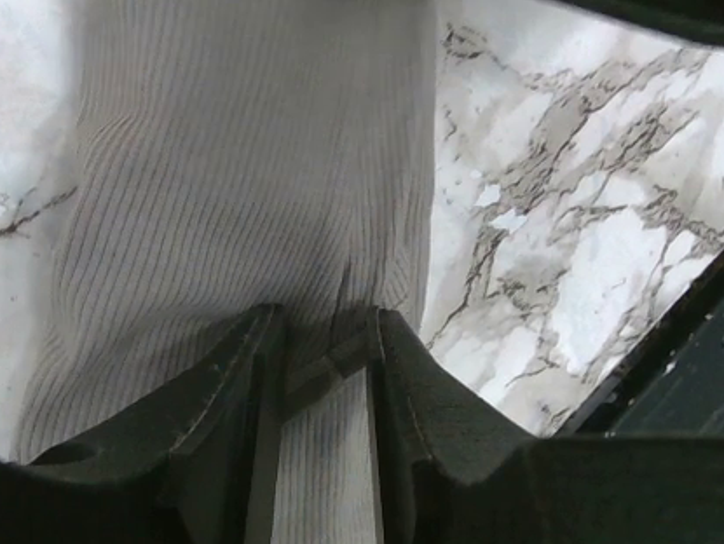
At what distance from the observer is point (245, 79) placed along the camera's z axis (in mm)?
125

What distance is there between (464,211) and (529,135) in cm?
2.9

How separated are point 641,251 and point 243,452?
169 mm

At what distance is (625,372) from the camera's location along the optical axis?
0.779 feet

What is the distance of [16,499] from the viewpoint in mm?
41

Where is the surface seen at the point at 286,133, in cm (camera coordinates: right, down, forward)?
(-1.4, -2.7, 13.1)

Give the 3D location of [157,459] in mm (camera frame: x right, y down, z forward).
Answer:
(-20, 19, 69)

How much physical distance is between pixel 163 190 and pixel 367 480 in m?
0.080

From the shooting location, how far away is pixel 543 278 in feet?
0.666

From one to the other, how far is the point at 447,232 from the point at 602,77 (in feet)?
0.228

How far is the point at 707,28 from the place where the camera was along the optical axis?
0.092m

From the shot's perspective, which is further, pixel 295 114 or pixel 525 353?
pixel 525 353

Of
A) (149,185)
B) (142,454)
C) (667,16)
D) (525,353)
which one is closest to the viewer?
(142,454)

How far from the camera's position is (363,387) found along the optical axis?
5.92 inches

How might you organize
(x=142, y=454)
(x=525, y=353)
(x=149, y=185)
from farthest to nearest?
(x=525, y=353) → (x=149, y=185) → (x=142, y=454)

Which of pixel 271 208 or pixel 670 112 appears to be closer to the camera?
pixel 271 208

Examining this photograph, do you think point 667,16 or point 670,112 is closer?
point 667,16

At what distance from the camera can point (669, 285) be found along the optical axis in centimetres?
23.7

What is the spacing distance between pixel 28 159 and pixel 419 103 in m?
0.083

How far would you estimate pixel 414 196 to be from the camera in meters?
0.162

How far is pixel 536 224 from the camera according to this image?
0.197 m

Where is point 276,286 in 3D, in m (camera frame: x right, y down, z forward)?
(-0.017, 0.003, 0.137)

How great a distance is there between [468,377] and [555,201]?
5.7 centimetres
